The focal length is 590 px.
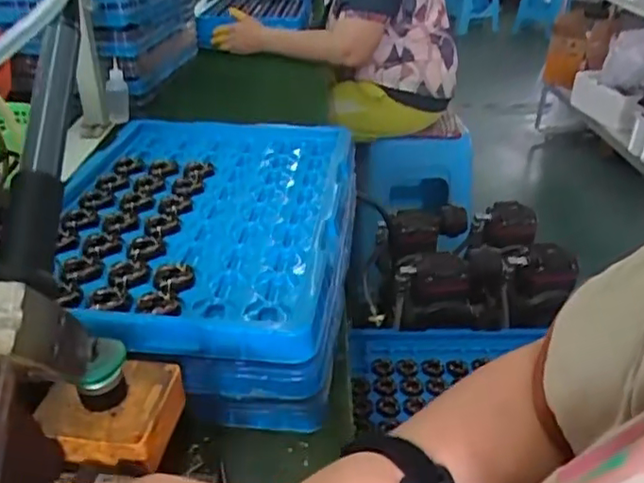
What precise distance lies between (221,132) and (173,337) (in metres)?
0.340

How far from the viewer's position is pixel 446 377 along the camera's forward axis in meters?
0.858

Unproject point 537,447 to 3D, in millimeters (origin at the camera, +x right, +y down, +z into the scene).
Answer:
(118, 113, 325)

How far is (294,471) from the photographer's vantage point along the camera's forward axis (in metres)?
0.402

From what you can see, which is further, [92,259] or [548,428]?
[92,259]

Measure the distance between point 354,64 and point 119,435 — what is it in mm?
1146

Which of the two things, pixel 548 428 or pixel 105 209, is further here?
pixel 105 209

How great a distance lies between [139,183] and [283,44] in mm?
834

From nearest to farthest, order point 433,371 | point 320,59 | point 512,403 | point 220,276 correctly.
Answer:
point 512,403, point 220,276, point 433,371, point 320,59

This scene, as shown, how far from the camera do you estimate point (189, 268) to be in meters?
0.466

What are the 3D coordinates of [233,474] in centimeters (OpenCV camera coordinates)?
(-5.9, 15.5, 39.6)

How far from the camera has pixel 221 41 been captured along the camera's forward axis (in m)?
1.358

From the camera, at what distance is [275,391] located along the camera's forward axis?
0.411 m

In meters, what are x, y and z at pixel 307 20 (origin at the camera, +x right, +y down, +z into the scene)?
(-0.034, -0.510, 1.367)

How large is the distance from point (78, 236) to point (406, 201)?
4.623 feet

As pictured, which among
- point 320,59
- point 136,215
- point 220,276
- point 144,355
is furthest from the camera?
point 320,59

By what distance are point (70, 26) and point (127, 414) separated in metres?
0.236

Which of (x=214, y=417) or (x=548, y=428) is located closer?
(x=548, y=428)

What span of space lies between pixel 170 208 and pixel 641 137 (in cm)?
193.4

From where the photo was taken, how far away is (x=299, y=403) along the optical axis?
42.1cm

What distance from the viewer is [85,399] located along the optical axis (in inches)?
14.35

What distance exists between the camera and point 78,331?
0.210m

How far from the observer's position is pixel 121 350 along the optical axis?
14.50 inches
